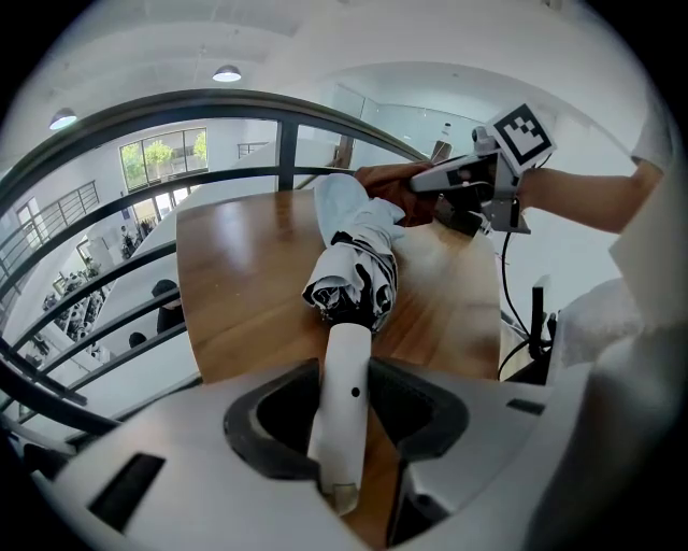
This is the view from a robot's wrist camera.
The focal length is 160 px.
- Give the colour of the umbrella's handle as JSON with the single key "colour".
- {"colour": "white"}
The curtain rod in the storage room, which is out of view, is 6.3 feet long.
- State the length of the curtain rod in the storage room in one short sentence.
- The curtain rod is 6.3 feet long.
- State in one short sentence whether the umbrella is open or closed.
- The umbrella is closed.
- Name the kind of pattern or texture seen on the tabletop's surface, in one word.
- Woodgrain
- Which has the larger depth value, pixel [459, 178] or the umbrella @ [355, 269]? Answer in JSON.
- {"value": "pixel [459, 178]"}
